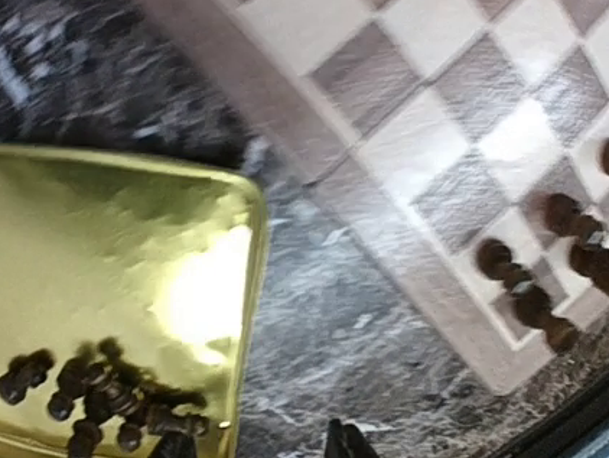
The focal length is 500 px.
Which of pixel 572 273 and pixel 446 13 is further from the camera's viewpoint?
pixel 572 273

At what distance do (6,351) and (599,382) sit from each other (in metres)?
0.327

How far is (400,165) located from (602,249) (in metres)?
0.094

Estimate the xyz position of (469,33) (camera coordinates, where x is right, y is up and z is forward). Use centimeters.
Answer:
(5.7, 6.4, 15.2)

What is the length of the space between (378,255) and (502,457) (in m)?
0.186

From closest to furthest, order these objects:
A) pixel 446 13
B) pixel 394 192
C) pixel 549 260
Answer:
pixel 446 13 < pixel 394 192 < pixel 549 260

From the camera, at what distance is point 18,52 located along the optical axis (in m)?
0.159

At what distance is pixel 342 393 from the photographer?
232 mm

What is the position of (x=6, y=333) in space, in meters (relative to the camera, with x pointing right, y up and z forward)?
(-0.137, -0.052, 0.199)

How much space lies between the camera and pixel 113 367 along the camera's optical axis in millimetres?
210

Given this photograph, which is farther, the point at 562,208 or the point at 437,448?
the point at 437,448

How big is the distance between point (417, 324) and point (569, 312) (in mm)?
71

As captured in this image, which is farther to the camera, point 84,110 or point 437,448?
point 437,448

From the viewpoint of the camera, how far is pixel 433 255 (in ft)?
0.593

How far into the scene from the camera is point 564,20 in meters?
0.154

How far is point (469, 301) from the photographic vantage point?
19.1 centimetres

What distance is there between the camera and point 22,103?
16.6 centimetres

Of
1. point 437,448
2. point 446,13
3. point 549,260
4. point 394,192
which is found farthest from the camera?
point 437,448

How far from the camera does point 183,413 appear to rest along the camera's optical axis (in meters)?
0.222

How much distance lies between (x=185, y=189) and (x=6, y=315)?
0.107 meters

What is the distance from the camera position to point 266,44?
145 millimetres

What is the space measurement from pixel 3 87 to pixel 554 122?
213 mm

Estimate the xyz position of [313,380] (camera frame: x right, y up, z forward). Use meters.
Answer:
(0.005, -0.071, 0.227)
